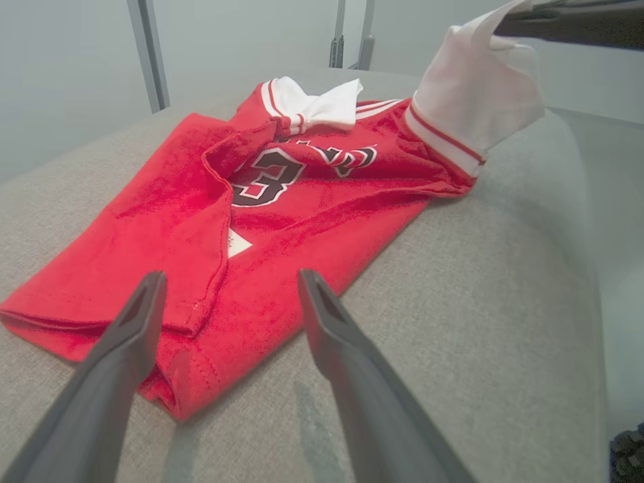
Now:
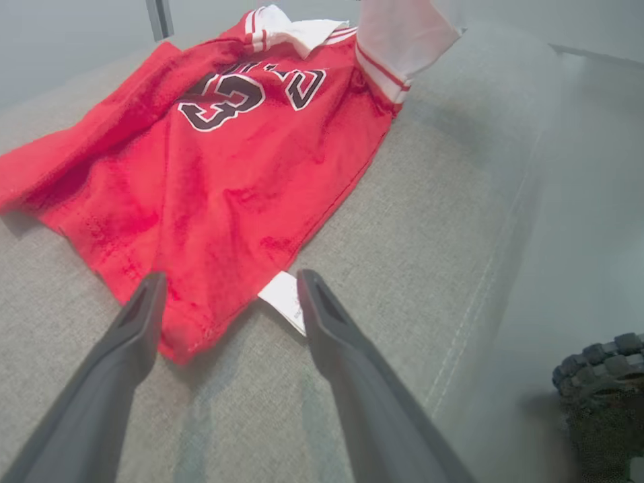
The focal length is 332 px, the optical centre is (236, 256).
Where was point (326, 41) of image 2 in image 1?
[357, 115]
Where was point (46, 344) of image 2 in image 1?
out of view
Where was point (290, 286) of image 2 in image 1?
hidden
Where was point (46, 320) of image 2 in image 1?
out of view
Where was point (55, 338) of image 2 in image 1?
out of view
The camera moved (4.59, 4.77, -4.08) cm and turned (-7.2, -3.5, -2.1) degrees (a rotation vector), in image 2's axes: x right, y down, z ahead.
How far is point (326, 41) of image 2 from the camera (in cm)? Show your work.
Match in image 1: (357, 115)
Lens distortion: small
Corrected for the turn = (357, 115) rotated by (7.2, 3.5, 2.1) degrees = (396, 64)
Parallax in x = 396 - 326 = 70 px
Pixels from centre = 396 - 236 = 160 px
Depth = (focal length · move right - pixels from centre · move ahead) / parallax = (332 · 4.59 - 160 · (-4.08)) / 70 = (1523.88 - (-652.8)) / 70 = 2176.68 / 70 = 31.1 cm
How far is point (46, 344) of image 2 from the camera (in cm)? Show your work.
Match in image 1: out of view, so can't triangulate
Depth by eye ≈ 15.6 cm
